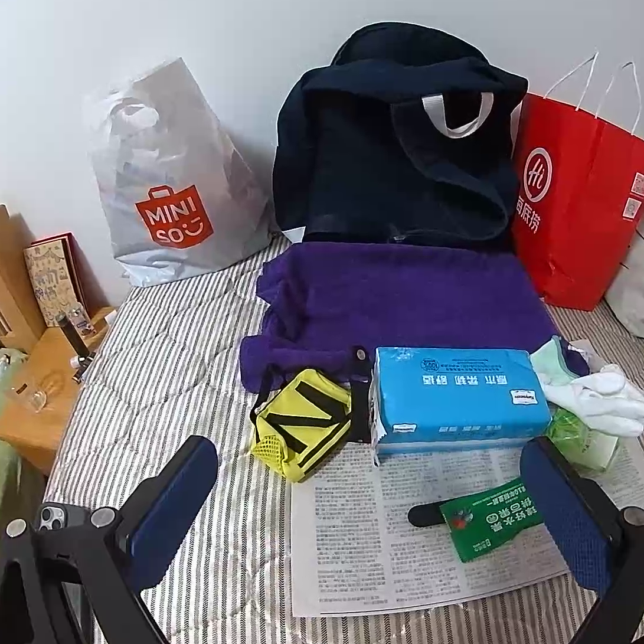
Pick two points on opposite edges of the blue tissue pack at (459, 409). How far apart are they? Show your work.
Real size: about 9.3 cm
Endpoints: (456, 349), (462, 449)
Size in the image = sqrt((462 - 456)^2 + (449 - 349)^2) = 100 px
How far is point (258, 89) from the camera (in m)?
0.461
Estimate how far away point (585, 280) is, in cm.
44.8
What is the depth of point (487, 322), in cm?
44.1
